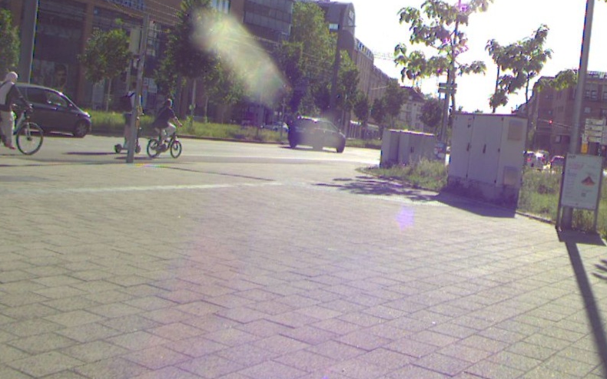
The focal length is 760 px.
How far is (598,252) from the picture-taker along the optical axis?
33.1 ft

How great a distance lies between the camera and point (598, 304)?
6.62 m

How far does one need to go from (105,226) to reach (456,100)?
17.3m

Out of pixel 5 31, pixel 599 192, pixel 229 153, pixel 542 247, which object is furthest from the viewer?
pixel 5 31

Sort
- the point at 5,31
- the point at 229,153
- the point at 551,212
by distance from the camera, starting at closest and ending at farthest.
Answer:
the point at 551,212 → the point at 229,153 → the point at 5,31

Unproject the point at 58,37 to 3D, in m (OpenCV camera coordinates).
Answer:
(-23.55, -14.43, 77.66)

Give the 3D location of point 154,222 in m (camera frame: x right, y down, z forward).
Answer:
(-1.72, 0.36, 9.34)

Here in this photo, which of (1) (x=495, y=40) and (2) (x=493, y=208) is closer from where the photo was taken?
(2) (x=493, y=208)

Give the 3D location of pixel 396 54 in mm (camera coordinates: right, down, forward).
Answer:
(3048, -4226, 24234)

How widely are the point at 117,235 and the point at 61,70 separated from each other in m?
74.4

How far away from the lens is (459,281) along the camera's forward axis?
720 cm

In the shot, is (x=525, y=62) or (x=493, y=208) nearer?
(x=493, y=208)

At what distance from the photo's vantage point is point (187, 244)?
8040 mm

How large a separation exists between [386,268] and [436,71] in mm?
15791

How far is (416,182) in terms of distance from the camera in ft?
65.4

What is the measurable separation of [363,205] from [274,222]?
364 cm

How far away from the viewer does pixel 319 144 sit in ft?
136

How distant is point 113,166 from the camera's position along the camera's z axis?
57.8 feet

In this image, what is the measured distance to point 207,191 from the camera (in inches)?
534

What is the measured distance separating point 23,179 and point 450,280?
8342mm

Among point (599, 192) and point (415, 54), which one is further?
point (415, 54)

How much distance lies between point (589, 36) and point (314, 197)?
566cm

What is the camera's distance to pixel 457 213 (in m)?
13.6
